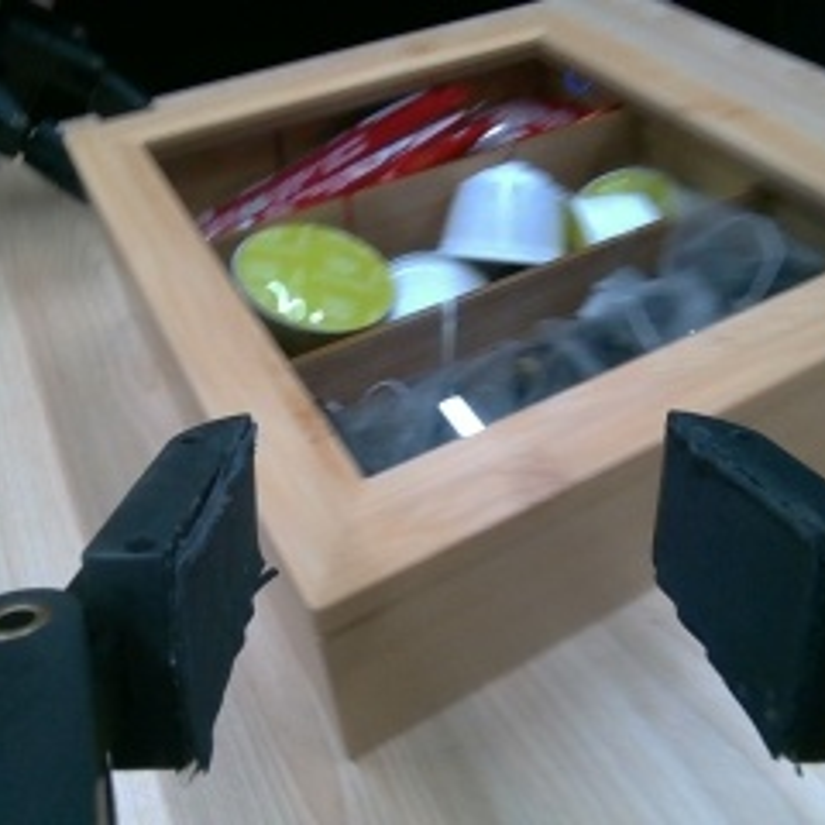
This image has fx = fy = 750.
Query: Imagine the robot picked up the box at pixel <452, 558> and placed it at the cup. Would it have moved the object closer to the camera or farther from the camera?
Result: Farther.
Query: Which way does the box at pixel <452, 558> have to go in the picture to reach the cup? Up or down?
Result: Up.
Query: Assess: is the cup narrow enough for a finger spread of 5 cm? (yes/no)
Result: Yes.
